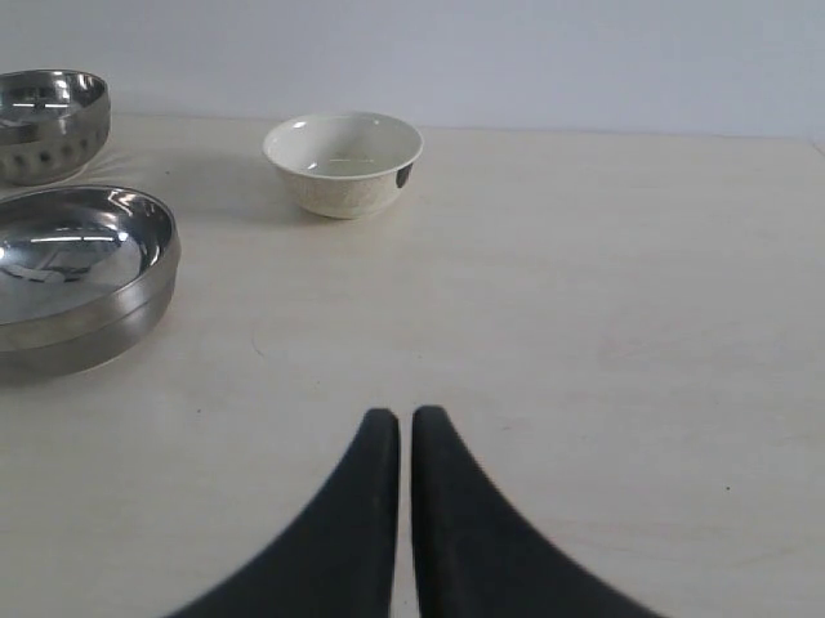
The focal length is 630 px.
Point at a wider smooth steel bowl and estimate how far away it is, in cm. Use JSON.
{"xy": [72, 273], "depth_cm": 40.6}
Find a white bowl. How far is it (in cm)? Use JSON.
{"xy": [342, 162], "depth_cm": 56.0}
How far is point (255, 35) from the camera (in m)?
0.619
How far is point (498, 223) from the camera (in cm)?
50.6
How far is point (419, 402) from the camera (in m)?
0.346
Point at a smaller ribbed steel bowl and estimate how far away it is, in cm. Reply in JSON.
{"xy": [48, 122], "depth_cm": 50.6}
